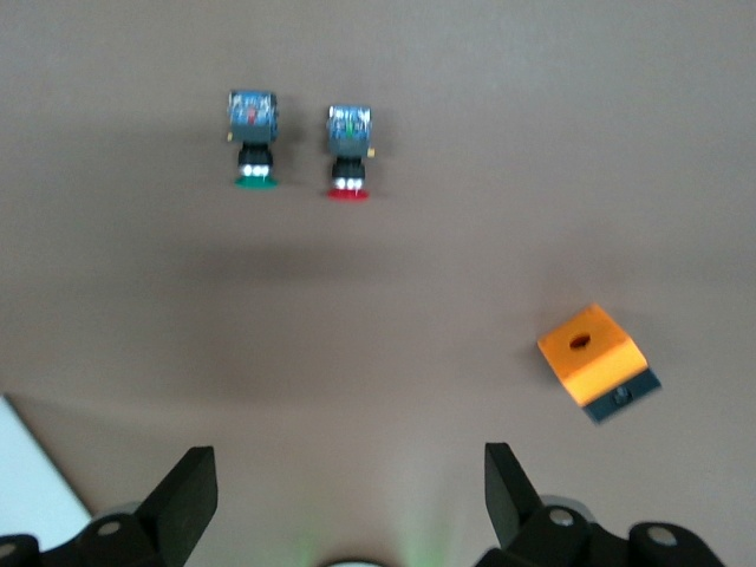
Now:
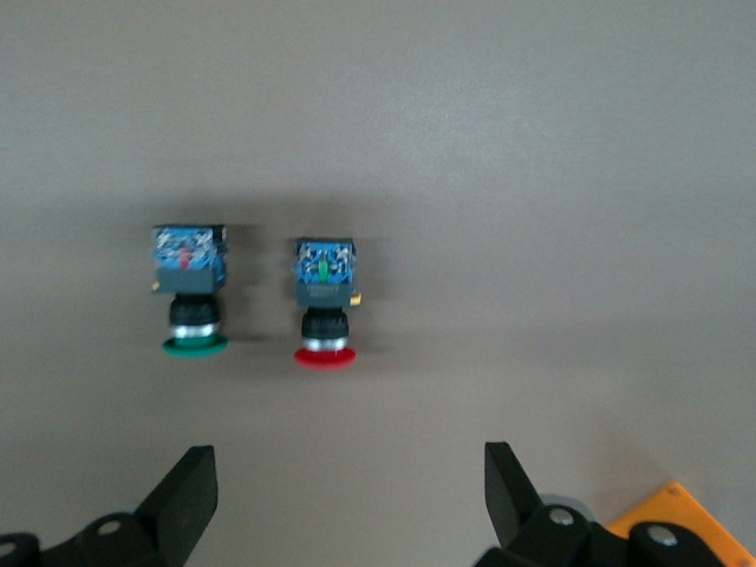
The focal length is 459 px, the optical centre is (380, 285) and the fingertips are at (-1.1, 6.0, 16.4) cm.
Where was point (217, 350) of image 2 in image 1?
[271, 186]
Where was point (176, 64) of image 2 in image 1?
out of view
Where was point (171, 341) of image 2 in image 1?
[240, 179]
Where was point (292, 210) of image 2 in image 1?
[326, 84]
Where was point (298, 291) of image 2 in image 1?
[330, 144]
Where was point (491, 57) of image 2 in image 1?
out of view
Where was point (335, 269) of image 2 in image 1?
[357, 129]
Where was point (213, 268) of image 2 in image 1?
[271, 125]
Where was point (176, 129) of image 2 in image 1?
[242, 17]
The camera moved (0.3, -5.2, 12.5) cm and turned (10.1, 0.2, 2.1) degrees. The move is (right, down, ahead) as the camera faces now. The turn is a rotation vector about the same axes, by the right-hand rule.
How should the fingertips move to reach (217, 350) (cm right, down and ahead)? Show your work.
Match in image 1: (271, 186)
Lens distortion: small
Without the rotation = (271, 186) rotated by (-10.1, -0.2, -2.1) degrees = (270, 272)
Disparity in y = 272 - 350 = -78 px
Pixels from centre = 272 - 285 = -13 px
Depth = (focal length * move down - pixels from centre * move ahead) / disparity = (459 * (-5.2) - (-13) * 12.5) / (-78) = (-2386.8 - (-162.5)) / (-78) = -2224.3 / (-78) = 28.5 cm
Right of the camera = (x - centre x) * depth / focal length = (217 - 380) * 28.5 / 459 = -10.1 cm
Down from the camera = (y - centre y) * depth / focal length = (350 - 285) * 28.5 / 459 = 4.0 cm
From the fingertips = (right, down, depth) - fingertips = (-10.1, 4.0, 28.5) - (-1.1, 6.0, 16.4) = (-9.0, -2.0, 12.1) cm
Between the fingers? no
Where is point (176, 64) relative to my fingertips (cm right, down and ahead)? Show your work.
Match in image 1: out of view, so can't triangulate
Depth by eye ≈ 26.5 cm
Right of the camera ≈ -11.9 cm
Down from the camera ≈ -12.9 cm
From the fingertips = (right, down, depth) - fingertips = (-11.9, -12.9, 26.5) - (-1.1, 6.0, 16.4) = (-10.8, -18.9, 10.1) cm
Between the fingers? no
